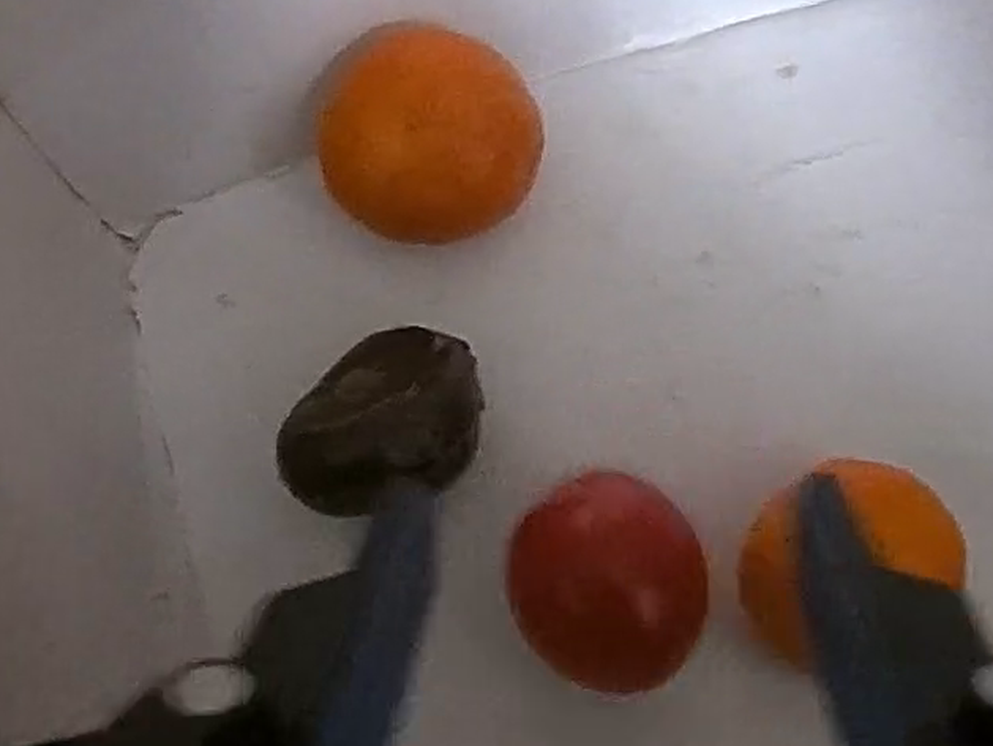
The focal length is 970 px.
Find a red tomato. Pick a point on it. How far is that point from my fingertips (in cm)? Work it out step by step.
Where the fingertips would meet: pixel (616, 519), depth ~ 13.1 cm
Red tomato: pixel (608, 576), depth ~ 15.1 cm
Ahead = object depth - fingertip depth = 15.1 - 13.1 = 2.0 cm
Right of the fingertips ~ -0.1 cm
Down from the fingertips ~ 1.5 cm
Total distance = sqrt(ahead**2 + right**2 + down**2) = sqrt(2.0**2 + (-0.1)**2 + 1.5**2) = 2.5 cm
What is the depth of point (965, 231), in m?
0.21
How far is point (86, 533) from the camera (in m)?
0.15
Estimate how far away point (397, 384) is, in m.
0.17
